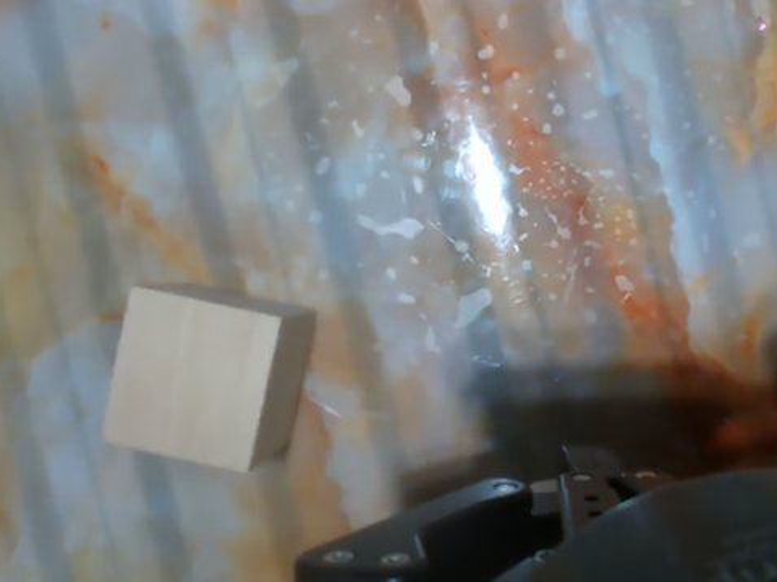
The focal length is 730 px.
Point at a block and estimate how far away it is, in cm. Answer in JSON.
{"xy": [216, 345], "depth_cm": 23.1}
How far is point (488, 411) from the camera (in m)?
0.276
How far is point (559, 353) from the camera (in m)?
0.276
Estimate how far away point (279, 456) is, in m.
0.279
